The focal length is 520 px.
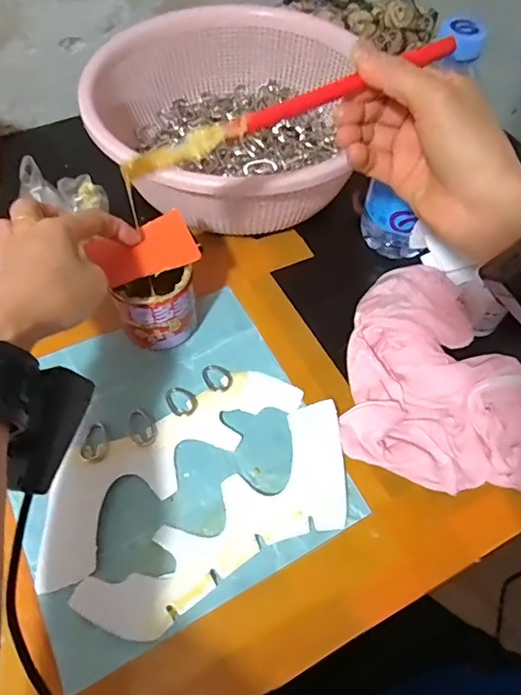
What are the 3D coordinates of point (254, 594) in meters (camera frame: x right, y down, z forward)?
(-0.004, 0.160, 0.335)

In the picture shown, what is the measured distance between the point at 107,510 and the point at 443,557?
0.231m

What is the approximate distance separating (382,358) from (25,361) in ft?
0.880

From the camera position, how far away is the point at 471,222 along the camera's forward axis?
302 mm

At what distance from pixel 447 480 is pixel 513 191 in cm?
19.9

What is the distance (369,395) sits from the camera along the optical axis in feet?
1.313

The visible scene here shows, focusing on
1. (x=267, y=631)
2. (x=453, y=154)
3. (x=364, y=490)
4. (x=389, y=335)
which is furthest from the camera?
(x=389, y=335)

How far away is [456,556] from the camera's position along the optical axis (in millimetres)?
346

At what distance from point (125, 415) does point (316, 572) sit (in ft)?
0.590

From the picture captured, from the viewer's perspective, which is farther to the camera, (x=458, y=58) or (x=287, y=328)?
(x=287, y=328)

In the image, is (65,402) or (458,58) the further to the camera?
(458,58)

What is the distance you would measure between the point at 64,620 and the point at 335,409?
0.759 ft

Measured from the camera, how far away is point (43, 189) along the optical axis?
1.493 feet

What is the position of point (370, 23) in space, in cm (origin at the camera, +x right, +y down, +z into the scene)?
(12.4, -36.4, 58.0)

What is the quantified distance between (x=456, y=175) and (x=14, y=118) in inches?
20.40

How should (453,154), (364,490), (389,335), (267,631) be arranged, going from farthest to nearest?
(389,335) > (364,490) > (267,631) > (453,154)

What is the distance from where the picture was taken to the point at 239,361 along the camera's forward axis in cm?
42.4

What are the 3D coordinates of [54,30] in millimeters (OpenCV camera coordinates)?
(-215, -331, 539)

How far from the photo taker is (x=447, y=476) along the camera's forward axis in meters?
0.370

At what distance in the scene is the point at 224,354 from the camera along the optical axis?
427 millimetres

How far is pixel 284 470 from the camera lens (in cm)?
37.4

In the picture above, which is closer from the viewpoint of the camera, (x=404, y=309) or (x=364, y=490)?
(x=364, y=490)

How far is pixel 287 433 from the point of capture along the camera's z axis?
15.32 inches
